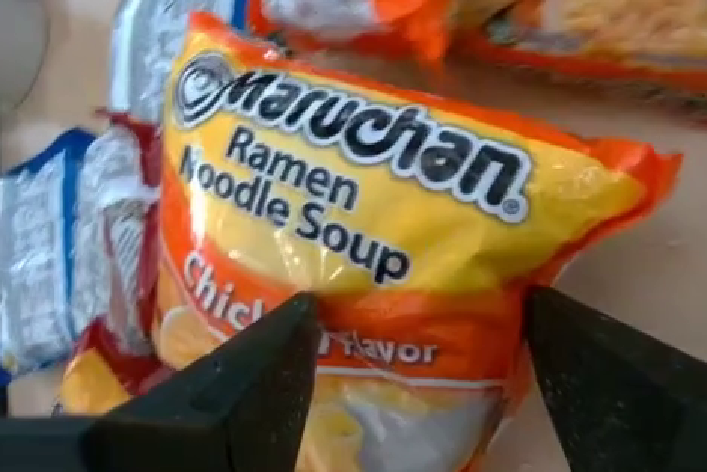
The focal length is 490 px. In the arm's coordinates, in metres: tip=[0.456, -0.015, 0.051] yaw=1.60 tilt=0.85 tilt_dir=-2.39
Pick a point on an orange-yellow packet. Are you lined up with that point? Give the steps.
Orange-yellow packet: at (377, 263)
Going straight down, the gripper lands at: (422, 315)
Error right in the picture ≈ -0.001 m
Error up in the picture ≈ 0.009 m
Picture right, in the arm's axes = (cos(yaw), sin(yaw)) = (cos(1.60), sin(1.60)) = (-0.029, 1.000)
Picture up, in the arm's axes = (-sin(yaw), cos(yaw)) = (-1.000, -0.029)
Move = error right * picture right + error up * picture up = -0.001 * (-0.029, 1.000) + 0.009 * (-1.000, -0.029) = (-0.009, -0.001) m
New position = tip + move = (0.456, -0.015) + (-0.009, -0.001) = (0.447, -0.016) m
Length of the move = sqrt((-0.009)^2 + (-0.001)^2) = 0.009 m
Lined up (within 0.02 m)? 0.009 < 0.02, so yes
